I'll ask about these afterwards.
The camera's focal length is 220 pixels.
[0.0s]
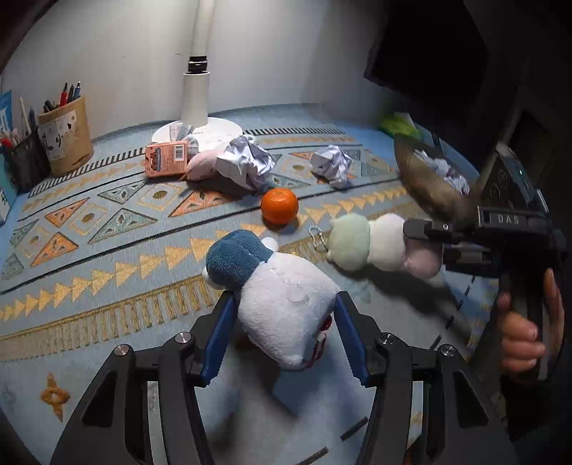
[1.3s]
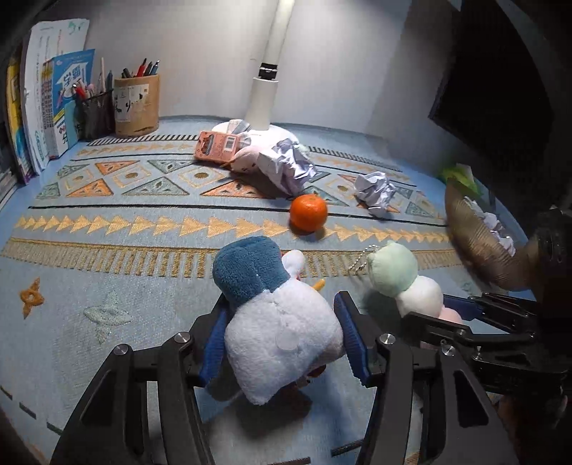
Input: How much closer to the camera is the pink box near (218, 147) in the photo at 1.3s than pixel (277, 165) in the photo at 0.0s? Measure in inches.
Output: 1.8 inches
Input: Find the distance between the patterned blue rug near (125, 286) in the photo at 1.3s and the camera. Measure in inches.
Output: 5.3 inches
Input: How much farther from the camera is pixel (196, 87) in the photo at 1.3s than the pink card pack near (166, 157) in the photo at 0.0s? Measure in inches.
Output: 4.6 inches
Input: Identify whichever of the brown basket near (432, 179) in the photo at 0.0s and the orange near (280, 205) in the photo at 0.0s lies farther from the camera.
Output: The brown basket
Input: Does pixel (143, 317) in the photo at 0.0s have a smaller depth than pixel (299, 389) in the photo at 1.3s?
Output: No
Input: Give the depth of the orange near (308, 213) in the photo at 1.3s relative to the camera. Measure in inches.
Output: 8.2 inches
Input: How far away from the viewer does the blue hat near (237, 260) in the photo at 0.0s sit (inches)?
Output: 4.6 inches
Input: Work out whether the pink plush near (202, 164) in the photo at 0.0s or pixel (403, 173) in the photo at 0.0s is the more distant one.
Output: Pixel (403, 173) in the photo at 0.0s
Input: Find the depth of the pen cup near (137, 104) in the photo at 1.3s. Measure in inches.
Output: 10.7 inches
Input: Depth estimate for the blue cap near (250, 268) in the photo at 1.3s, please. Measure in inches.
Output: 3.8 inches
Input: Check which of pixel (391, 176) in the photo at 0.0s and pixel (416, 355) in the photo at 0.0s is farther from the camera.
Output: Pixel (391, 176) in the photo at 0.0s
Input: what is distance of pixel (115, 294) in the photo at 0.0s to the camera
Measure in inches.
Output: 5.6 inches
